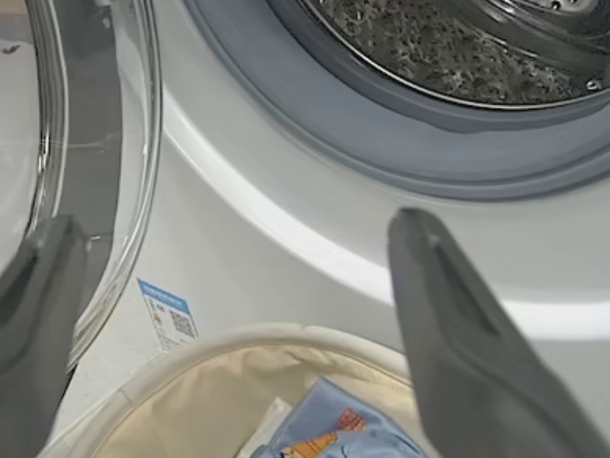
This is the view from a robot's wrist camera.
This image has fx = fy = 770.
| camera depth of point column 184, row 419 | 533 millimetres |
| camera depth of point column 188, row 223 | 598 millimetres |
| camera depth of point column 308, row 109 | 481 millimetres |
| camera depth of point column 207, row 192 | 558 millimetres |
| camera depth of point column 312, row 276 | 532 millimetres |
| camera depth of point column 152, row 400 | 512 millimetres |
